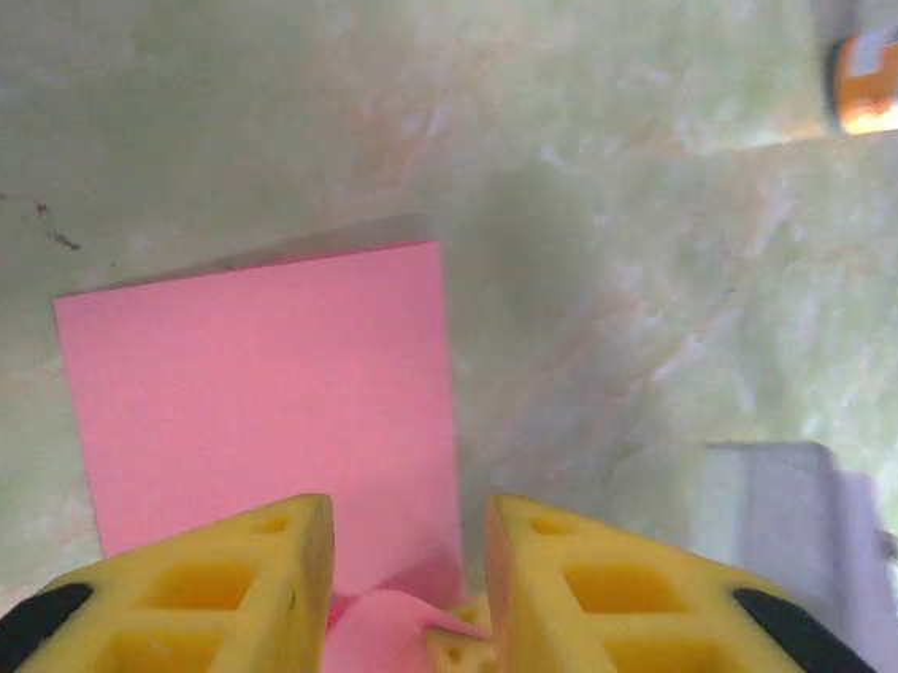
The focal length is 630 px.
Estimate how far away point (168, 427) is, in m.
0.147
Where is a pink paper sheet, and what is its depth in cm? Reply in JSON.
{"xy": [234, 391], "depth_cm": 15.5}
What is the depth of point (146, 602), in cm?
6.4
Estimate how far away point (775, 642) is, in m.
0.055
